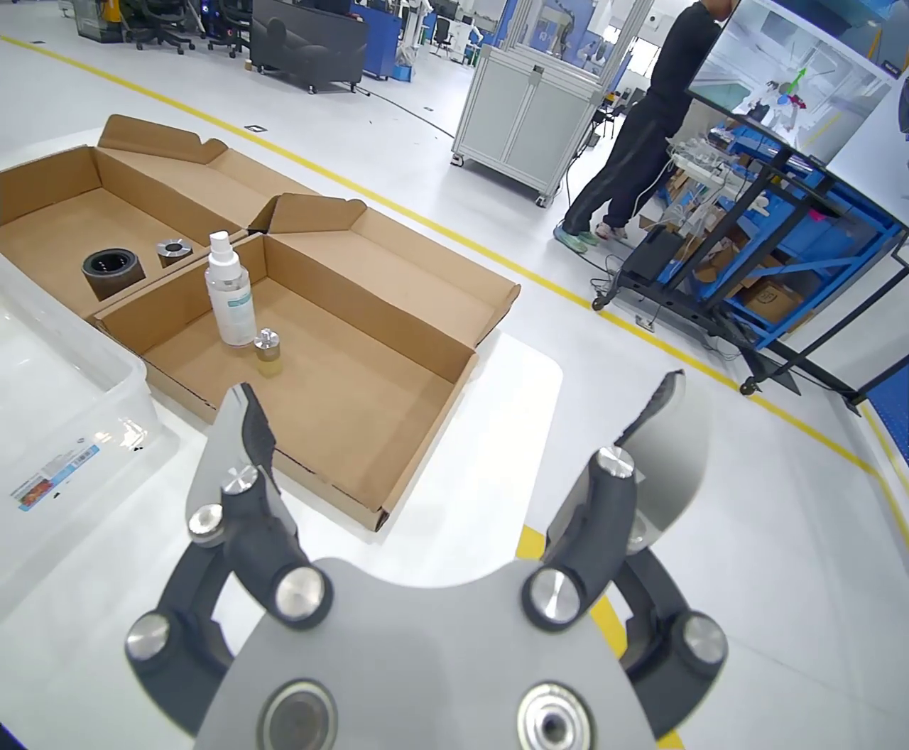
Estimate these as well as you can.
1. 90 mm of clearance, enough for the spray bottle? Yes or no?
Yes.
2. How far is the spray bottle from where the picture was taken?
It's about 338 mm away.
